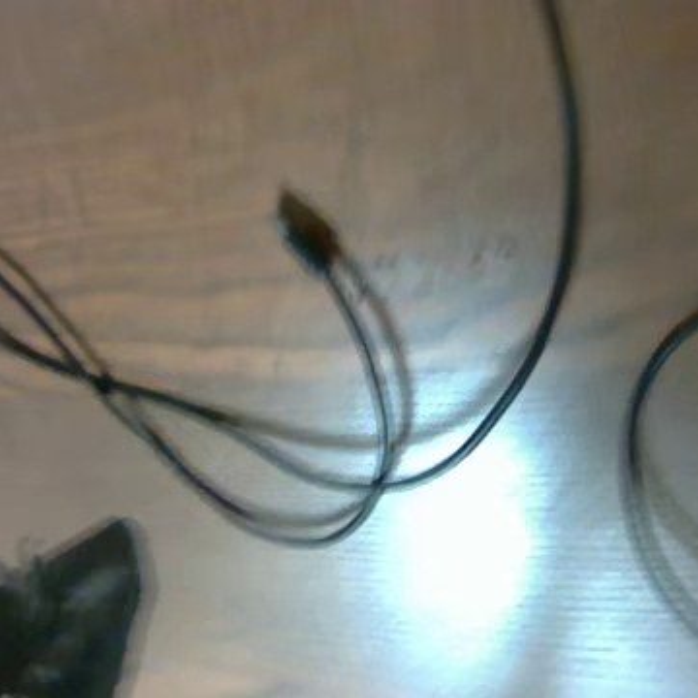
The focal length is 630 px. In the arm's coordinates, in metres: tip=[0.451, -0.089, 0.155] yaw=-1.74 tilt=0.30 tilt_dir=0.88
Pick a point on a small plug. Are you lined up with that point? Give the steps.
Small plug: pixel (309, 233)
Spot straight below the gripper: (536, 322)
Offset right in the picture ≈ -0.097 m
Offset up in the picture ≈ 0.031 m
Picture right, in the arm's axes = (cos(yaw), sin(yaw)) = (cos(-1.74), sin(-1.74)) = (-0.168, -0.986)
Picture up, in the arm's axes = (-sin(yaw), cos(yaw)) = (0.986, -0.168)
Move = offset right * picture right + offset up * picture up = -0.097 * (-0.168, -0.986) + 0.031 * (0.986, -0.168) = (0.047, 0.090) m
Target = tip + move = (0.451, -0.089) + (0.047, 0.090) = (0.498, 0.001) m
Distance to move = sqrt(0.047^2 + 0.090^2) = 0.102 m
Lined up (within 0.02 m)? 0.102 >= 0.02, so no
